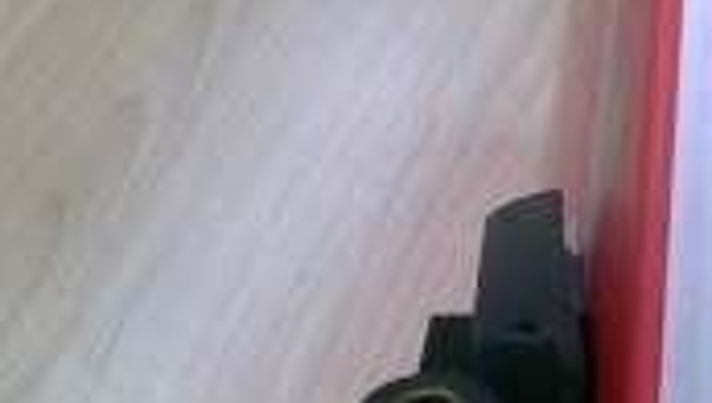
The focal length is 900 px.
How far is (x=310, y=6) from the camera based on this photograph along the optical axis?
35.1 centimetres

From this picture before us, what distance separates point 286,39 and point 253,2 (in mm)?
20

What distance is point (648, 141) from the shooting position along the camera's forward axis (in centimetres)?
7.4

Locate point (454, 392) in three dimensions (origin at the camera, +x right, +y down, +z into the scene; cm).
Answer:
(0.9, 1.7, 7.8)

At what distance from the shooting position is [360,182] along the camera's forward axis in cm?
32.5

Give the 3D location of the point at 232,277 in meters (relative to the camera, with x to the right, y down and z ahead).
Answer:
(-0.040, 0.026, 0.312)

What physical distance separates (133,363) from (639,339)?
0.25 m

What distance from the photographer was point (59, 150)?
32.9 centimetres

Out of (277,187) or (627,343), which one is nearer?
(627,343)

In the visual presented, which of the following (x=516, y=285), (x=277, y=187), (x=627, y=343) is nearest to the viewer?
(x=627, y=343)

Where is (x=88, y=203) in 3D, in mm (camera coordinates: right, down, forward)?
(-87, 1, 322)

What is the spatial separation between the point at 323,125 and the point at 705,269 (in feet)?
0.88

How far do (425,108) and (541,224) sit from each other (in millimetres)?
230

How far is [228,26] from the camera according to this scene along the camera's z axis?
1.141ft

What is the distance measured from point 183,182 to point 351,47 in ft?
0.26

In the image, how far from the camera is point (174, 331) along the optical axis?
305 millimetres

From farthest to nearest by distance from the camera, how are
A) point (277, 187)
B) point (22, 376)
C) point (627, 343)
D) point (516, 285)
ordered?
point (277, 187), point (22, 376), point (516, 285), point (627, 343)

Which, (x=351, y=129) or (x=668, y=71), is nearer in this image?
(x=668, y=71)

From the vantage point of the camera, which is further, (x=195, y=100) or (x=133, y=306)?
(x=195, y=100)

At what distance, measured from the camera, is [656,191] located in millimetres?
72

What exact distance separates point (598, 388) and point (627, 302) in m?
0.01

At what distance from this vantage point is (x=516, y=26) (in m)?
0.35

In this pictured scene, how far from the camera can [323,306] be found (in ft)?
1.01
